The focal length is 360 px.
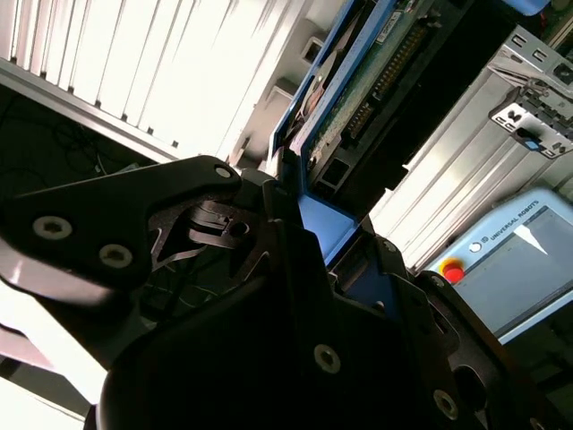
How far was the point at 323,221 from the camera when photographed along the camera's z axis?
0.134 meters

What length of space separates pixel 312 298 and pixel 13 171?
71.84 inches

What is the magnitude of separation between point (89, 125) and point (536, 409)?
1.900ft

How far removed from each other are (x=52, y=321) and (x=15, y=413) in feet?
1.489

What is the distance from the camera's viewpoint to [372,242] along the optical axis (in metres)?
0.131

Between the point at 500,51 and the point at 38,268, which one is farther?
the point at 500,51

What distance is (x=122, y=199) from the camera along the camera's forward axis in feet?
0.268

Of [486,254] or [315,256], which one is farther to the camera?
[486,254]

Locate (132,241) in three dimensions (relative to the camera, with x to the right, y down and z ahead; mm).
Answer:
(-32, 6, 73)

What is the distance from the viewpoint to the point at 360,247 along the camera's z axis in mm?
135

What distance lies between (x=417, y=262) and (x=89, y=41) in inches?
23.20

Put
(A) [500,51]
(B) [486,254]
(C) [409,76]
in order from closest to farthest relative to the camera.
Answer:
(C) [409,76]
(A) [500,51]
(B) [486,254]

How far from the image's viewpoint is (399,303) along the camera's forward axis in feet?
0.318

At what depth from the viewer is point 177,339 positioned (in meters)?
0.065

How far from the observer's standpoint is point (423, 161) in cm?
51.1

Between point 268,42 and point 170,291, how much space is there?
5.061 ft

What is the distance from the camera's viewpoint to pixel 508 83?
45.2cm

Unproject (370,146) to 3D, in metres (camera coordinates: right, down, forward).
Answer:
(0.030, -0.023, 0.124)

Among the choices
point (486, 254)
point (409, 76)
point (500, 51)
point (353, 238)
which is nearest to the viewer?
point (409, 76)

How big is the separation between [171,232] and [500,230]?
54.3 cm

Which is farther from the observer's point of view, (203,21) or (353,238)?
(203,21)

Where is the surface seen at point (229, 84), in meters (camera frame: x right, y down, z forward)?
(-0.075, -0.173, 0.475)

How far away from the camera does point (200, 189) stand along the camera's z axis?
0.323 feet
